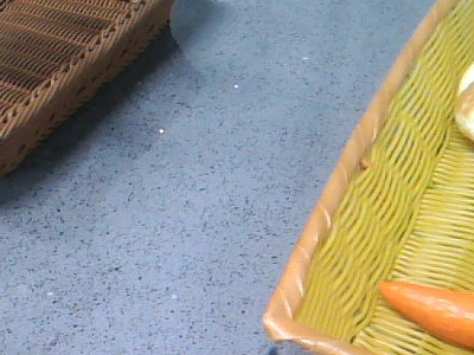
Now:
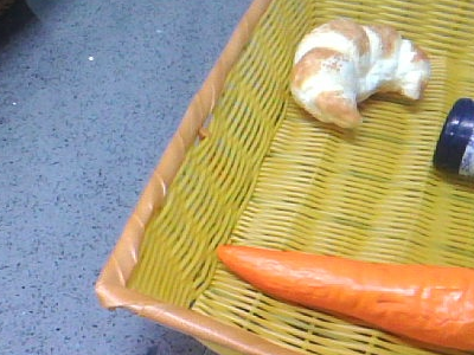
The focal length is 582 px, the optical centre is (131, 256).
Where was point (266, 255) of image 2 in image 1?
[436, 294]
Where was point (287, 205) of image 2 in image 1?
[453, 240]
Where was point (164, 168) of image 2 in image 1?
[327, 199]
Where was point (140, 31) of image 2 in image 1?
[286, 58]
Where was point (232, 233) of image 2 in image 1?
[393, 268]
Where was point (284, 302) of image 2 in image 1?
[456, 346]
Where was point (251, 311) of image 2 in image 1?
[418, 353]
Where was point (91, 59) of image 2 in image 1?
[236, 87]
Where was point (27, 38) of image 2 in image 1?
[173, 67]
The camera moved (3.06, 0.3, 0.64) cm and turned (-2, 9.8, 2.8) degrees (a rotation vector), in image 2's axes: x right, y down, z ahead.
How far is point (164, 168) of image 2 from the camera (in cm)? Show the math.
Match in image 1: (327, 199)
Lens distortion: small
Corrected for the turn = (327, 199) rotated by (2, -9.8, -2.8) degrees = (218, 174)
Shift in x = 218 - 164 = 54 px
Pixels from centre = 218 - 131 = 87 px
Depth = (focal length · move right - pixels from centre · move ahead) / shift = (582 · 3.06 - 87 · 0.64) / 54 = (1780.92 - 55.68) / 54 = 1725.24 / 54 = 31.9 cm
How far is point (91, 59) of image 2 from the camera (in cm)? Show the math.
Match in image 1: (236, 87)
Lens distortion: small
Corrected for the turn = (236, 87) rotated by (2, -9.8, -2.8) degrees = (127, 65)
Shift in x = 127 - 91 = 36 px
Pixels from centre = 127 - 131 = -4 px
Depth = (focal length · move right - pixels from centre · move ahead) / shift = (582 · 3.06 - (-4) · 0.64) / 36 = (1780.92 - (-2.56)) / 36 = 1783.48 / 36 = 49.5 cm
